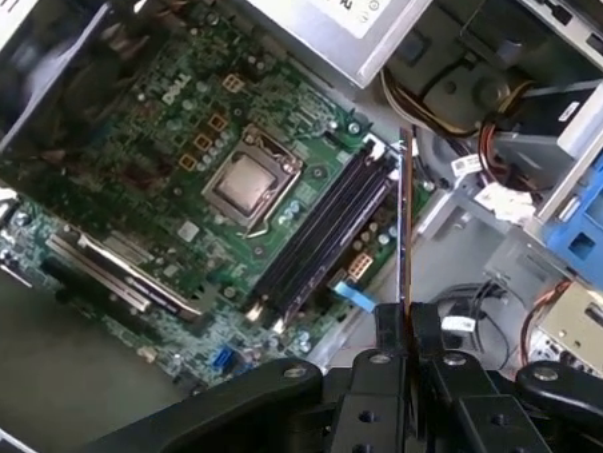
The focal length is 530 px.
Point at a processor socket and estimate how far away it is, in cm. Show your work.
Pixel: (260, 170)
Edges: (227, 216), (278, 143)
Span in the image = sqrt((278 - 227)^2 + (216 - 143)^2) = 89 px
True span: about 6.7 cm
Depth = focal length * true span / span in the image = 530 * 6.7 / 89 = 39.9 cm
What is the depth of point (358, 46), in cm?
25.5
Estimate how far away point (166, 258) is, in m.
0.362
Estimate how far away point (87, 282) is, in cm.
39.1
